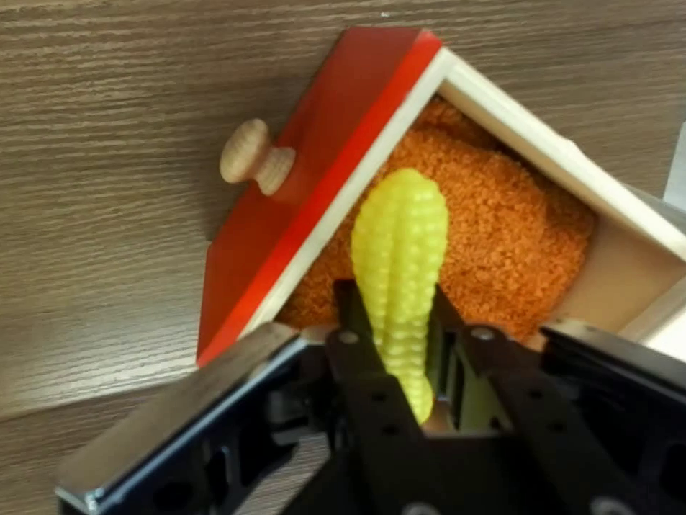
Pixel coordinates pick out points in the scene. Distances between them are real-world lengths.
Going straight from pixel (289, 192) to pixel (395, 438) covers 0.120 meters.
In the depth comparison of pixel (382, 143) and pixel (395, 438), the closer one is pixel (395, 438).
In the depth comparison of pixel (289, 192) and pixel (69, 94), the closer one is pixel (289, 192).
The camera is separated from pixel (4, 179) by 0.227 meters.
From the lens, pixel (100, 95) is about 0.223 meters away.
